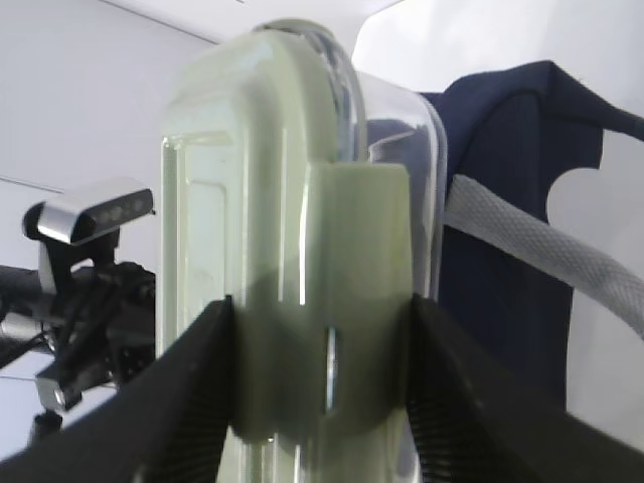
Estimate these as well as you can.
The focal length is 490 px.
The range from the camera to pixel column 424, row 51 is 24.3 in.
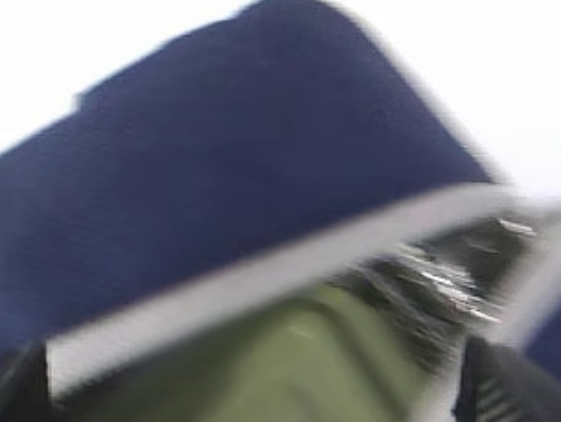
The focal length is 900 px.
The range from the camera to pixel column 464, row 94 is 16.4 in.
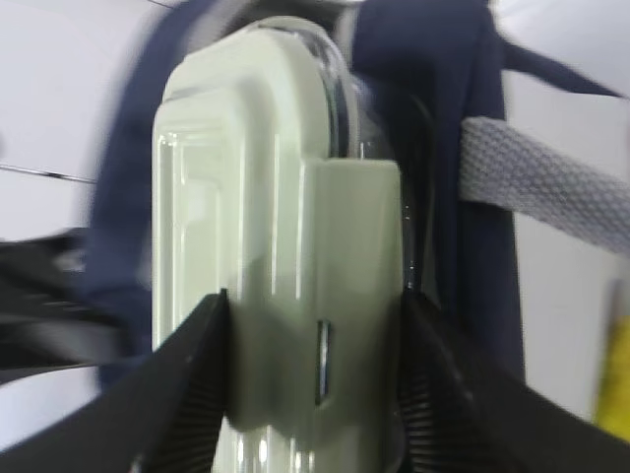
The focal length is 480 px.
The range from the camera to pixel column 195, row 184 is 4.8 in.
